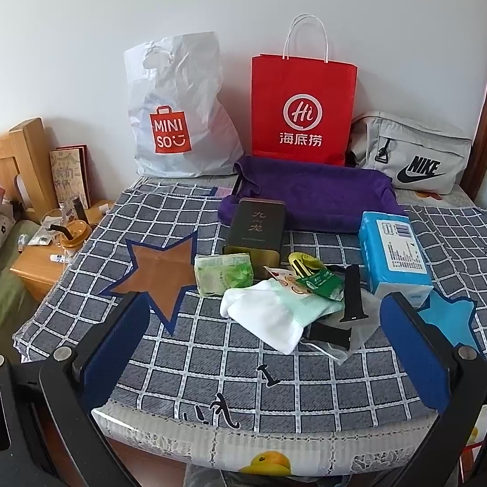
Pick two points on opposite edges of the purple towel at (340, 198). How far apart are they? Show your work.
Actual size ≈ 33.4 cm
Edge pixels: (238, 190), (397, 203)
Size in the image = √((397 − 238)² + (203 − 190)²) = 160 px
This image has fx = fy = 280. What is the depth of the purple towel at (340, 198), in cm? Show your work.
Distance from the camera = focal length × actual size ÷ size in the image = 280 × 33.4 ÷ 160 = 58.5 cm
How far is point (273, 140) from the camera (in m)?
0.618
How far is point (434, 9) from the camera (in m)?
0.480
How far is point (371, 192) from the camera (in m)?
0.606
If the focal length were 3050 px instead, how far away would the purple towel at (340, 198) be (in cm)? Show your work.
Distance from the camera = focal length × actual size ÷ size in the image = 3050 × 33.4 ÷ 160 = 636.7 cm
